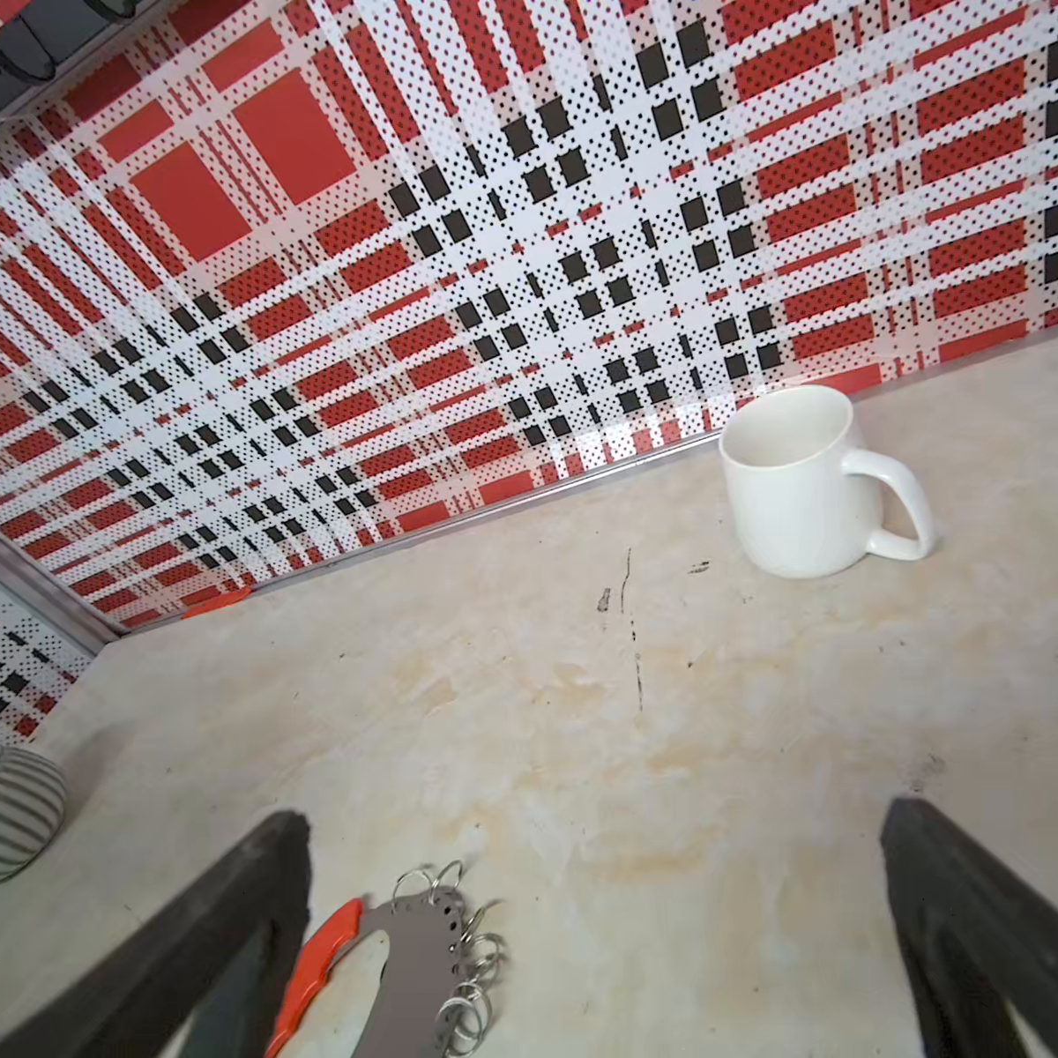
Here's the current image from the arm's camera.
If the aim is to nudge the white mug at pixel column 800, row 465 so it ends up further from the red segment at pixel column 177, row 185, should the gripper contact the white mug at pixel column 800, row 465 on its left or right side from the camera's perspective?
Left
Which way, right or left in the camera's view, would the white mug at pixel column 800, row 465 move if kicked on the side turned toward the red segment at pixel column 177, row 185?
Right
